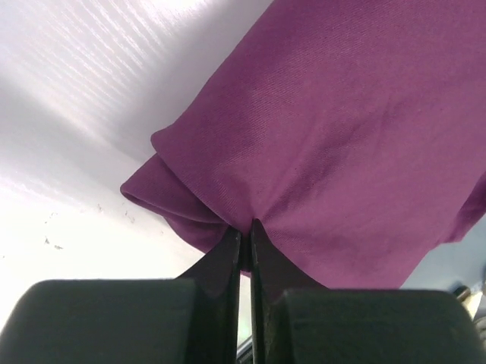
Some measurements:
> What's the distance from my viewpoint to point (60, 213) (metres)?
0.164
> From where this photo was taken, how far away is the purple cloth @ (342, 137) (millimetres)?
171
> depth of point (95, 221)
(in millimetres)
175
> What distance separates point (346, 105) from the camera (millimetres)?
161
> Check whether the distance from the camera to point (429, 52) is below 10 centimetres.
No
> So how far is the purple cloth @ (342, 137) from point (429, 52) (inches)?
2.7
